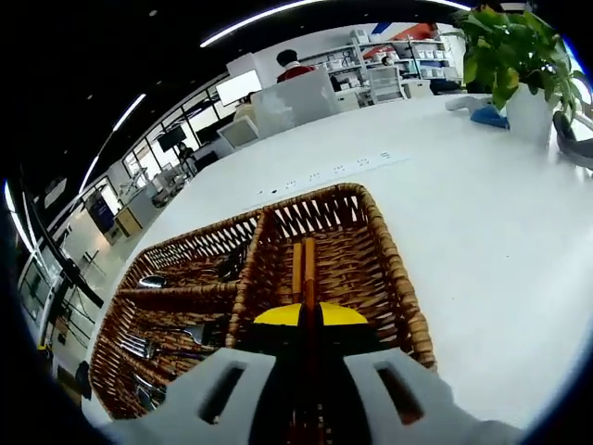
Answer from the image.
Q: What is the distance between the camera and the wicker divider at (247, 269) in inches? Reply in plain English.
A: The depth of the wicker divider at (247, 269) is 5.1 inches.
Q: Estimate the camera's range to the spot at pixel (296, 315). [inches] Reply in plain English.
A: The spot at pixel (296, 315) is at a depth of 3.7 inches.
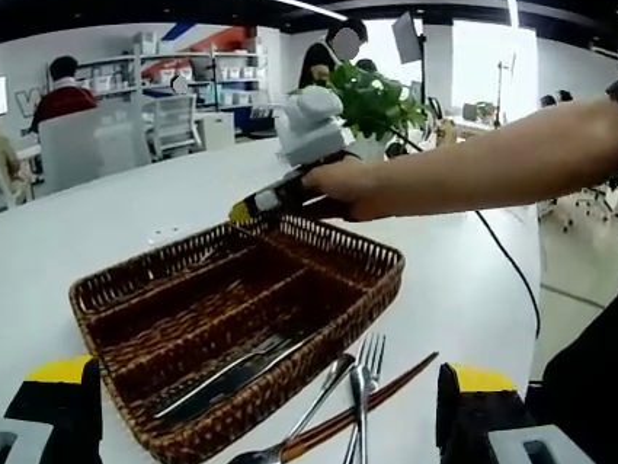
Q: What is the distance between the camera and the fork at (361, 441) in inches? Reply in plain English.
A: The depth of the fork at (361, 441) is 8.1 inches.
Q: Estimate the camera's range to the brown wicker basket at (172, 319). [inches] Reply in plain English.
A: The brown wicker basket at (172, 319) is at a depth of 12.5 inches.
